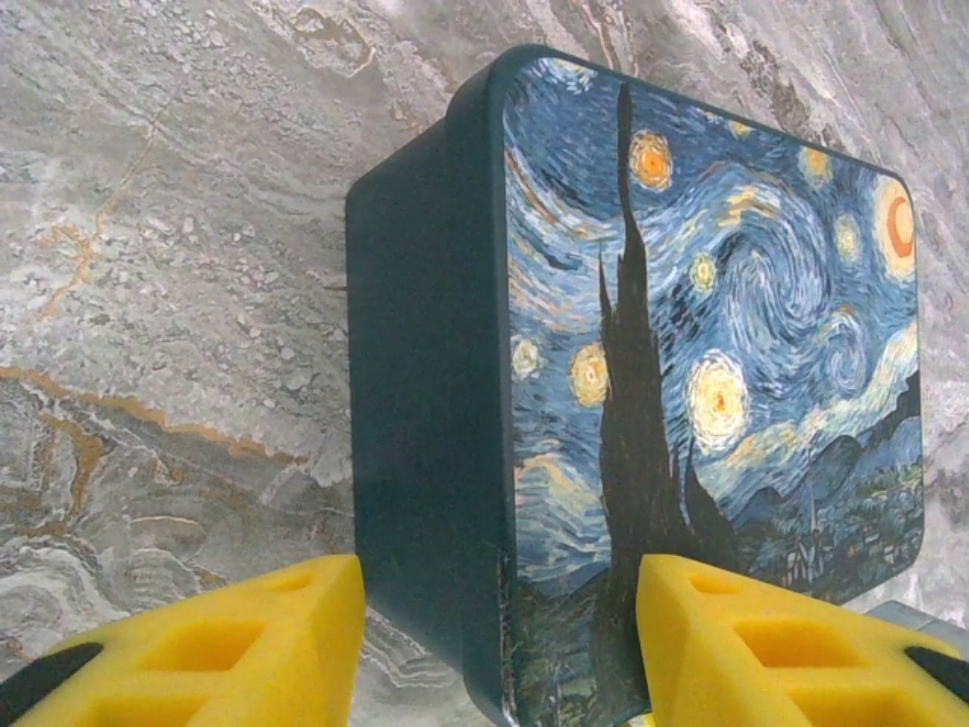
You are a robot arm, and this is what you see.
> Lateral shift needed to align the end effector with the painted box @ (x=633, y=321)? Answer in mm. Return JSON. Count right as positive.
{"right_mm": 26}
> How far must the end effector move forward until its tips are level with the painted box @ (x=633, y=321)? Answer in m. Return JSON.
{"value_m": 0.042}
